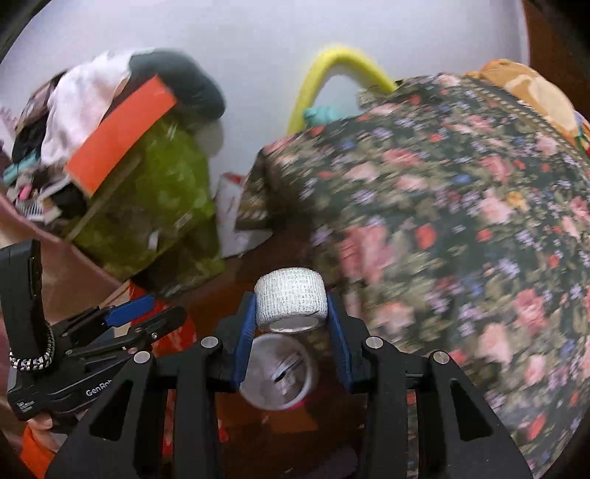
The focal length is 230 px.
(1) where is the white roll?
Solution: it's between the two jaws of the gripper.
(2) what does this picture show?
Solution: a gripper holding a white roll in a cluttered room with a floral cloth and a heap of clothes and bags.
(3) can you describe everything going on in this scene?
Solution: a black and blue gripper is holding a white, textured roll above a reddish-brown surface with a round pale container on it. a dark green floral cloth covers the right side, and a pile of clothes and a green plastic bag sit on the left. there's a plain pale wall behind, with a curved yellow tube-like thing in front of it.
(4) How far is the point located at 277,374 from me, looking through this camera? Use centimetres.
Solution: 59.1 cm
